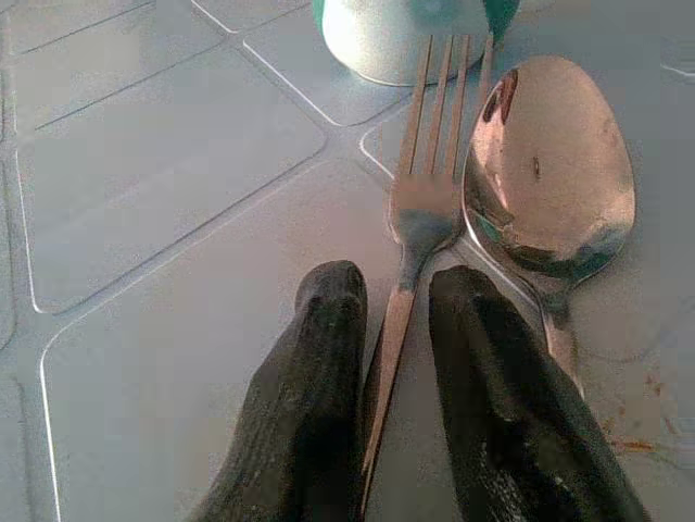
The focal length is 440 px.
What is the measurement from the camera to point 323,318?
7.8 centimetres

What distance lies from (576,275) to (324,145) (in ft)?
0.279

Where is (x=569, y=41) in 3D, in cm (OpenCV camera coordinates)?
(8.3, -8.0, 16.4)

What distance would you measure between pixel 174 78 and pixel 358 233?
0.402ft

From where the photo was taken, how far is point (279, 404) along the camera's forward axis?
0.204 ft

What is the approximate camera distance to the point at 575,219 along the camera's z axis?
10.5 cm

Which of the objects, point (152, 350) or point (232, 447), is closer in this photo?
point (232, 447)

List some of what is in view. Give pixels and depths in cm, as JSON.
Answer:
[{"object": "fork", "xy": [419, 207], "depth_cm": 12.2}, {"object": "spoon", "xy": [550, 163], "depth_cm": 10.9}]

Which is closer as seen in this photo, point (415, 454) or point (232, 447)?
point (232, 447)

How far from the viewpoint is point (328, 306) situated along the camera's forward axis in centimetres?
8.2

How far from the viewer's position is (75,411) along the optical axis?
9.9cm

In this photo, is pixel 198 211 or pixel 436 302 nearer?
pixel 436 302

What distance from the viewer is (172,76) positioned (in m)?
0.188

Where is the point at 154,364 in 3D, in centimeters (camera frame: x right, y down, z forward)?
(-4.5, 2.6, 10.4)

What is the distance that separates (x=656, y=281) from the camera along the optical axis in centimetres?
10.2

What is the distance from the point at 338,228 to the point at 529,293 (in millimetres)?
52

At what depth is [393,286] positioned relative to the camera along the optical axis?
0.353 ft

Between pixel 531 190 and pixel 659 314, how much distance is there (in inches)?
1.55
